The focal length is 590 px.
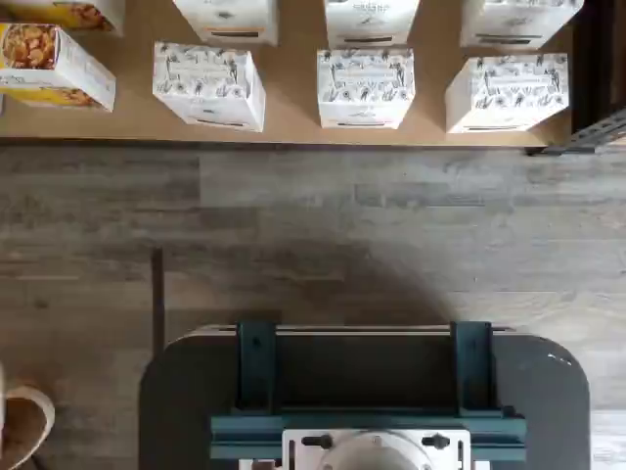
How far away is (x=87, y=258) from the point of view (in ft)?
3.32

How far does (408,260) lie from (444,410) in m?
0.40

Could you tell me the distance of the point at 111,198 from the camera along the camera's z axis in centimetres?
101.5

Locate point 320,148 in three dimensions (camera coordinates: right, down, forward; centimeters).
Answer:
(-0.2, -16.6, 100.3)

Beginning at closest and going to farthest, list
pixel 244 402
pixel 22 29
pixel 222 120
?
1. pixel 244 402
2. pixel 22 29
3. pixel 222 120

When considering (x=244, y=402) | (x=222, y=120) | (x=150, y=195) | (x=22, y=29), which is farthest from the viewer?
(x=150, y=195)

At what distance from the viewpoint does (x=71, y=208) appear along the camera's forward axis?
1.02m

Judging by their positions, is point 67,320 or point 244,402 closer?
point 244,402

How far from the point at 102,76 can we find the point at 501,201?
662 mm

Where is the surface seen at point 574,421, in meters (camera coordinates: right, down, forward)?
(0.278, 0.193, 0.652)

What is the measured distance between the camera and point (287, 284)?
3.280 feet

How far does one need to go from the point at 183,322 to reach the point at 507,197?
585 mm

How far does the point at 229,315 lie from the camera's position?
1.00 meters

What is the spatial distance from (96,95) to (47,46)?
128 mm

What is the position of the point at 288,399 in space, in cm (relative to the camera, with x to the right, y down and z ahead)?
(-3.7, 17.2, 66.0)

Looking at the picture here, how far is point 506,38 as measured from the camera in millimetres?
882

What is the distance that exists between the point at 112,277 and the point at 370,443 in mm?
608

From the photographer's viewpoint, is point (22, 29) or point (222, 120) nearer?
point (22, 29)

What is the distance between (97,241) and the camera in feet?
3.32

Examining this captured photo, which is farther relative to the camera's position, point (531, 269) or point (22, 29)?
point (531, 269)

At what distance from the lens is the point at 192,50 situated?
2.501 feet

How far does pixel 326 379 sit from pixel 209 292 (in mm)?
399

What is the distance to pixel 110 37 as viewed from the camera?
3.154 feet
